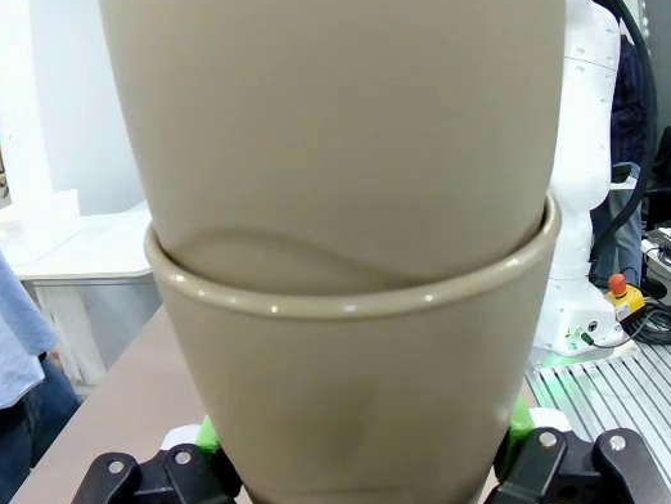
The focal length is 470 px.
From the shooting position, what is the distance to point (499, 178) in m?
0.065

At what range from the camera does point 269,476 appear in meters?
0.091

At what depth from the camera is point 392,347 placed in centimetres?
6.9

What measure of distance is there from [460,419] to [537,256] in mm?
34

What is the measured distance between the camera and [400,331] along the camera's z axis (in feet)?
0.224

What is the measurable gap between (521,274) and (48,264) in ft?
4.634

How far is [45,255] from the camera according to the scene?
1256mm

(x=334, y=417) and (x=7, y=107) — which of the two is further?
(x=7, y=107)

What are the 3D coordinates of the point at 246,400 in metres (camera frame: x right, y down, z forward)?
(-0.016, 0.027, 0.080)

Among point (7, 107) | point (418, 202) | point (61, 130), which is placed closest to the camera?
point (418, 202)

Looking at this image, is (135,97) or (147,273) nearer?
(135,97)

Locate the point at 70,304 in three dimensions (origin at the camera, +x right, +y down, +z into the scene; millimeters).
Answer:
(-1206, 245, 1883)

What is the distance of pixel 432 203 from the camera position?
6.3 centimetres

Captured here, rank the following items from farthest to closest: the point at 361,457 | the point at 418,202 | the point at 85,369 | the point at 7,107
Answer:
the point at 85,369 > the point at 7,107 > the point at 361,457 > the point at 418,202

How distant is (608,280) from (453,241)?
3.379ft

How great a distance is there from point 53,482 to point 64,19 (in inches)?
80.10

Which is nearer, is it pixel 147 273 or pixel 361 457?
pixel 361 457

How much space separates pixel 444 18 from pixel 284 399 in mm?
63

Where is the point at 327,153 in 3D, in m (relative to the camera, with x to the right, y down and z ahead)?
(-0.001, -0.013, 0.059)

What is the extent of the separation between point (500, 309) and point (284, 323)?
0.035 m

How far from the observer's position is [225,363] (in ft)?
0.251

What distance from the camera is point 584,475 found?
0.275 ft

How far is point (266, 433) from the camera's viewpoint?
0.083 m
